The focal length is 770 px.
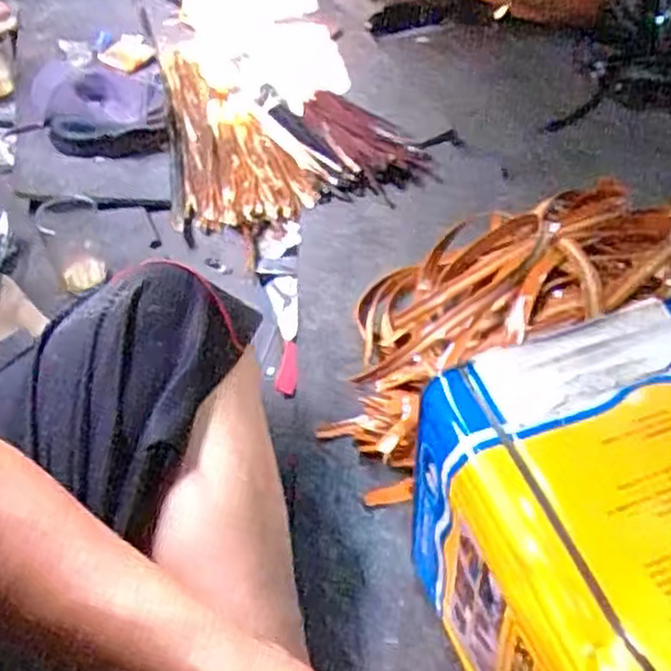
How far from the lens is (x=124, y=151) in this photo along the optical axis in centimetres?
106.1

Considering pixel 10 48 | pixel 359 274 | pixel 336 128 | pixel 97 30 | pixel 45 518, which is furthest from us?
pixel 97 30

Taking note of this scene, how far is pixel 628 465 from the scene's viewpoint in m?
0.422

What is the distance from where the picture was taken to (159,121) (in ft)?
3.538

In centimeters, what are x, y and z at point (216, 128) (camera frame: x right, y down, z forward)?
(-17.4, -30.4, 110.0)

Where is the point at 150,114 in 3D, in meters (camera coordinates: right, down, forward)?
(-0.269, -0.322, 1.084)

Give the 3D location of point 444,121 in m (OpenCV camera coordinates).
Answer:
(0.167, -0.329, 1.167)

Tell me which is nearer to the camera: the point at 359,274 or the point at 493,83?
the point at 359,274

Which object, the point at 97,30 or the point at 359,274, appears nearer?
the point at 359,274

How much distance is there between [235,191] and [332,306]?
0.780ft

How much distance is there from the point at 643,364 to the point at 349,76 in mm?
963

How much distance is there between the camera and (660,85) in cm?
110.2

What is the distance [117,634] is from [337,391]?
43.0 centimetres

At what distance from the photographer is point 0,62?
1.176 metres

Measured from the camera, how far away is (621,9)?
1.194m

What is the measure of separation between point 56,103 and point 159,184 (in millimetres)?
269

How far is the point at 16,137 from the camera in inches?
42.84

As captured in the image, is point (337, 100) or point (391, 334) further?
point (337, 100)

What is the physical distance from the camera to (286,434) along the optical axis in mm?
721

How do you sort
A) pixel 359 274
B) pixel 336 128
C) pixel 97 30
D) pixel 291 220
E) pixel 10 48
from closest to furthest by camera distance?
pixel 359 274 < pixel 291 220 < pixel 336 128 < pixel 10 48 < pixel 97 30

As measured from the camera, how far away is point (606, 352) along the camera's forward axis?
1.518 feet

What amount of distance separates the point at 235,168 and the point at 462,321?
1.504ft

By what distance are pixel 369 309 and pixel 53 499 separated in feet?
1.545
